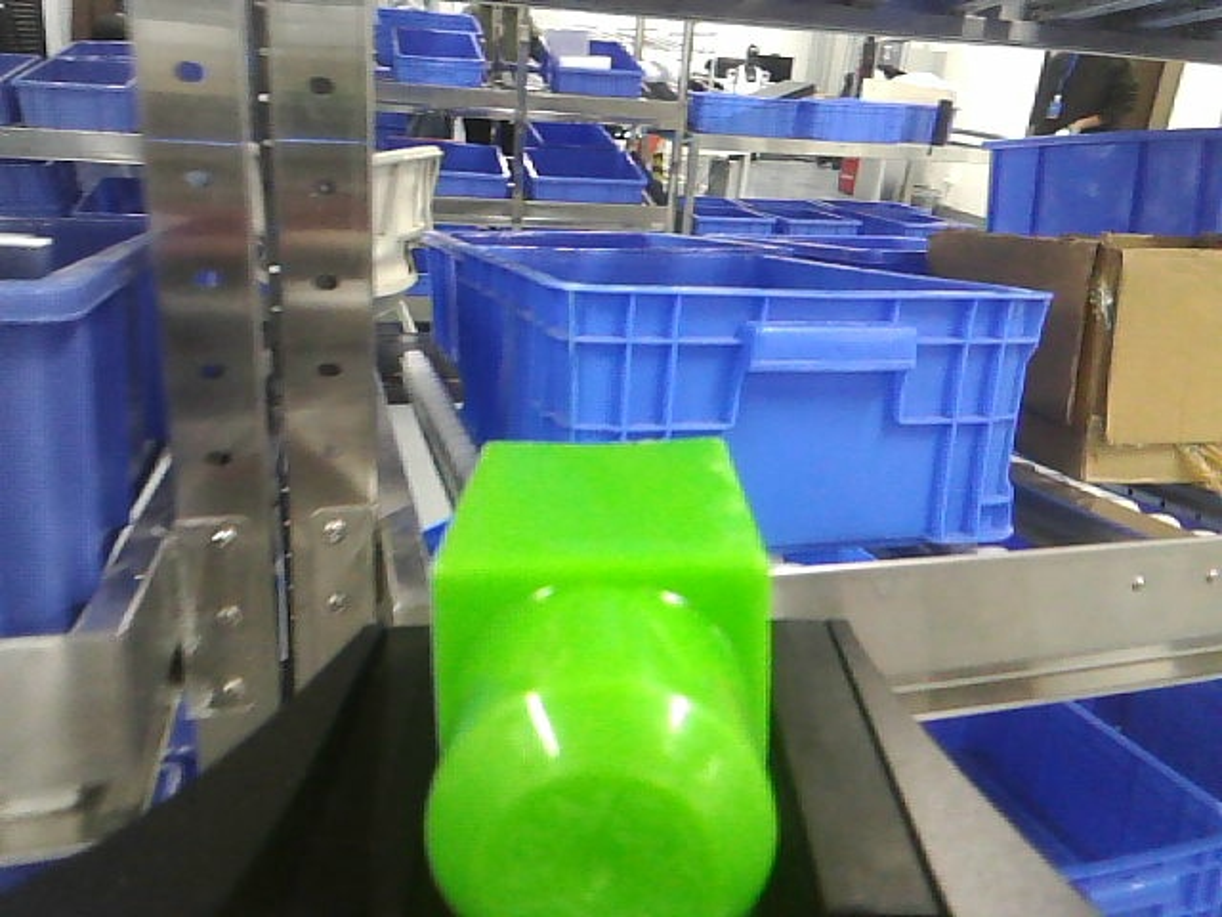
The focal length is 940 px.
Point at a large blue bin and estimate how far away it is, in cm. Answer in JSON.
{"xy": [860, 390], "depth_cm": 58.4}
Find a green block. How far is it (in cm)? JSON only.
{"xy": [600, 583], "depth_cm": 8.7}
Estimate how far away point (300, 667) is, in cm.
56.0
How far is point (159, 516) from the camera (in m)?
0.54
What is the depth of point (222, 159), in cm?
47.0
